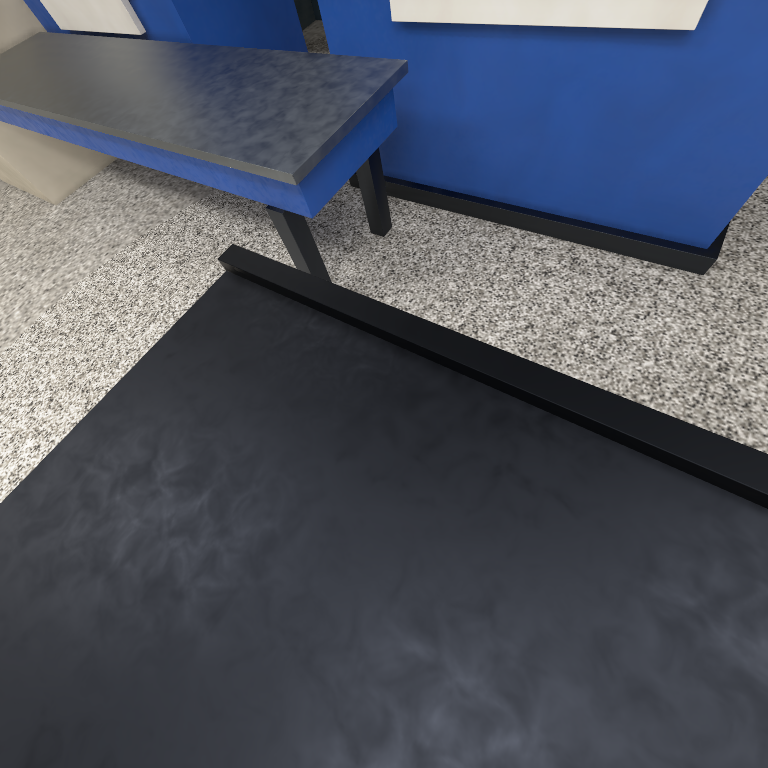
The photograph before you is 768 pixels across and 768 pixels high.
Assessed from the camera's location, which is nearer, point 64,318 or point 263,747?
point 263,747

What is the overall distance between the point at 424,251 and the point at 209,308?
1458 millimetres

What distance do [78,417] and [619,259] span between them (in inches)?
117.31

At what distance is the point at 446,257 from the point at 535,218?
0.503 metres

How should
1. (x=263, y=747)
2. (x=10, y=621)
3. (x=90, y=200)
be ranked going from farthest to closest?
(x=90, y=200) > (x=10, y=621) > (x=263, y=747)

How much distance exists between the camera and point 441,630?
486 millimetres

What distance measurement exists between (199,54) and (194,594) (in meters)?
2.460

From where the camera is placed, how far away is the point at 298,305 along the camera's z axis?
0.813m

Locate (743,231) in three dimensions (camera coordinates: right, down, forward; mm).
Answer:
(1782, -756, 1713)

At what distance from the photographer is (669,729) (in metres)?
0.407

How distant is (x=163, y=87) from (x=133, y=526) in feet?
6.768

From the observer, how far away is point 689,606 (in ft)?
1.489

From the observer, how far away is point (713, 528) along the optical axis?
0.487 meters

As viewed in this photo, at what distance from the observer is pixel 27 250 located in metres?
2.743

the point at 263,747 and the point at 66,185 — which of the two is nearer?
the point at 263,747

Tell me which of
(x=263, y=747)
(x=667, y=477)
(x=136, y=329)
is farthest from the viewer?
(x=136, y=329)

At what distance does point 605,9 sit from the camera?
113.8 cm

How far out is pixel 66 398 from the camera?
1960 millimetres

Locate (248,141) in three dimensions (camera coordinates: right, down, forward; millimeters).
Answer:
(-504, -902, 1286)

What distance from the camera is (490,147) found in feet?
5.713

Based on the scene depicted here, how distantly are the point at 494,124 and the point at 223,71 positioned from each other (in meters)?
1.303

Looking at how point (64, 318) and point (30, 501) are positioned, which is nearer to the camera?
point (30, 501)

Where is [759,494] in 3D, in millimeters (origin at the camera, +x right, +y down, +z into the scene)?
(510, 150, 470)
